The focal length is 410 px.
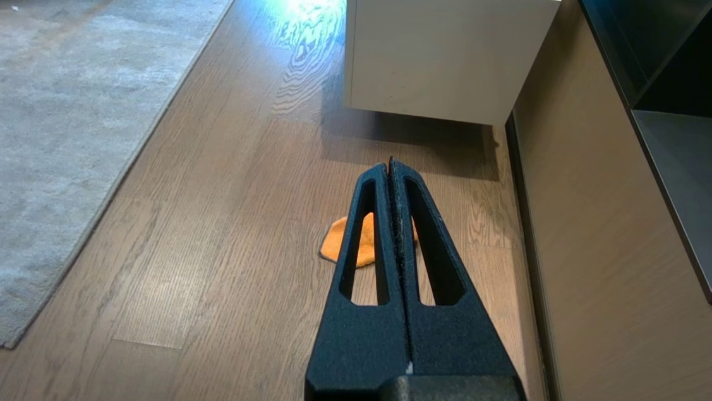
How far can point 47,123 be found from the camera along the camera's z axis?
3.246 ft

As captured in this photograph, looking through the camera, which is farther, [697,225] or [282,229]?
[282,229]

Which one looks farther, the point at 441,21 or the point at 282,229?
the point at 282,229

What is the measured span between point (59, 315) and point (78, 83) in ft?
2.222

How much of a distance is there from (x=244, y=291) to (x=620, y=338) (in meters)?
0.608

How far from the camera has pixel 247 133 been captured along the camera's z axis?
101.7 cm

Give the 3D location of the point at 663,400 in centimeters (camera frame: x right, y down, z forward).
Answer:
(33.6, 21.9, 44.1)

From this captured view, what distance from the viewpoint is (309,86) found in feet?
3.749

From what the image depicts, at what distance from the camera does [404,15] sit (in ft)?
2.452

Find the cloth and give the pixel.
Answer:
(335, 245)

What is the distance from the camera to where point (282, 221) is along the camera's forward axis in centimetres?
86.9

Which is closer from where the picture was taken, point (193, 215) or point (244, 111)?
point (193, 215)

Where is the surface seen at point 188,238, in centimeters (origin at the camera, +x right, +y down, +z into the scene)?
(-34.6, 7.8, 82.9)

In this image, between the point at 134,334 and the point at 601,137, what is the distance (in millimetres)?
850

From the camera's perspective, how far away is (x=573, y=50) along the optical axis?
29.65 inches

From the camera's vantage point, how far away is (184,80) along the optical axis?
1.125 m

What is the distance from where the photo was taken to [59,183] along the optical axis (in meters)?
0.883

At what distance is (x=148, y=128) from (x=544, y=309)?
3.214ft
